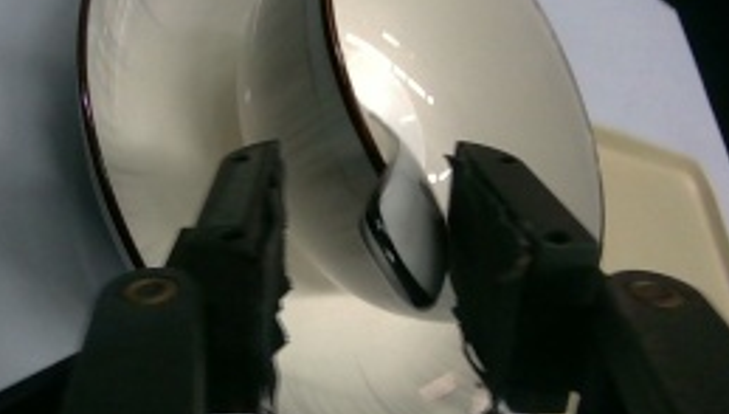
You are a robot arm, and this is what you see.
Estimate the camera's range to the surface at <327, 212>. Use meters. 0.128 meters
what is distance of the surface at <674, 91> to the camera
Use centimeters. 63.4 centimeters
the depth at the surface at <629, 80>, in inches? 20.5 inches
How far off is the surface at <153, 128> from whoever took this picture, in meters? 0.152 meters
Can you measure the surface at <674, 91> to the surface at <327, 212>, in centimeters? 60.8 centimeters
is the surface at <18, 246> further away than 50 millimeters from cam yes
